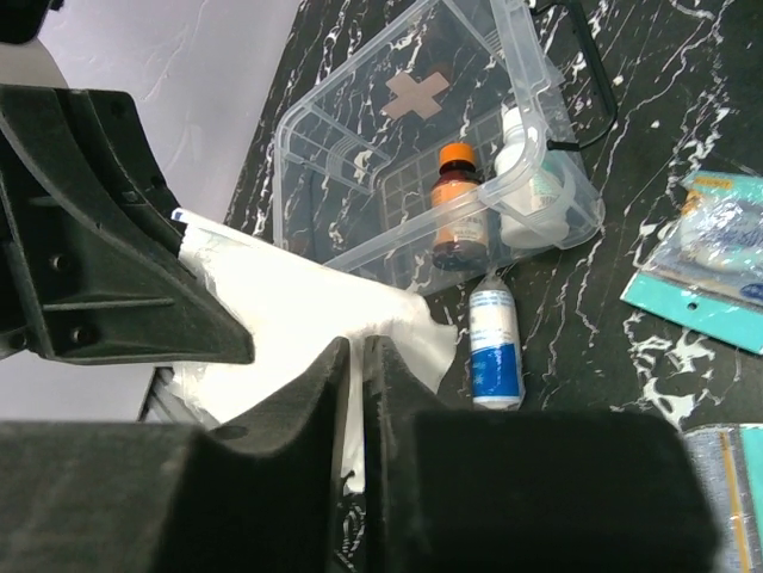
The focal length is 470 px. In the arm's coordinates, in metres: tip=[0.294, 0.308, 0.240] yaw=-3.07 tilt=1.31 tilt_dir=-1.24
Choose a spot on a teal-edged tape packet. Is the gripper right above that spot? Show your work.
Teal-edged tape packet: pixel (727, 321)
Where the gripper would land: (358, 344)
Error right in the image ≈ 0.079 m
Error up in the image ≈ 0.032 m
Image right, in the arm's axes = (cos(yaw), sin(yaw)) = (cos(-3.07), sin(-3.07)) = (-0.997, -0.072)
Image up, in the arm's axes = (-sin(yaw), cos(yaw)) = (0.072, -0.997)
Move = error right × image right + error up × image up = 0.079 × (-0.997, -0.072) + 0.032 × (0.072, -0.997) = (-0.076, -0.038) m
New position = tip + move = (0.294, 0.308) + (-0.076, -0.038) = (0.218, 0.270) m
Distance to move = √((-0.076)² + (-0.038)²) = 0.085 m
Lined up (within 0.02 m)? 0.085 ≥ 0.02, so no
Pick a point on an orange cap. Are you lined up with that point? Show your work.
Orange cap: pixel (454, 152)
Where the gripper would land: (358, 344)
Error right in the image ≈ -0.070 m (measured parallel to the ground, though from here the point appears right of the landing spot)
Error up in the image ≈ 0.196 m
Image right, in the arm's axes = (cos(yaw), sin(yaw)) = (cos(-3.07), sin(-3.07)) = (-0.997, -0.072)
Image up, in the arm's axes = (-sin(yaw), cos(yaw)) = (0.072, -0.997)
Move = error right × image right + error up × image up = -0.070 × (-0.997, -0.072) + 0.196 × (0.072, -0.997) = (0.084, -0.190) m
New position = tip + move = (0.294, 0.308) + (0.084, -0.190) = (0.378, 0.118) m
Distance to move = √(0.084² + (-0.190)²) = 0.208 m
Lined up (within 0.02 m)? 0.208 ≥ 0.02, so no
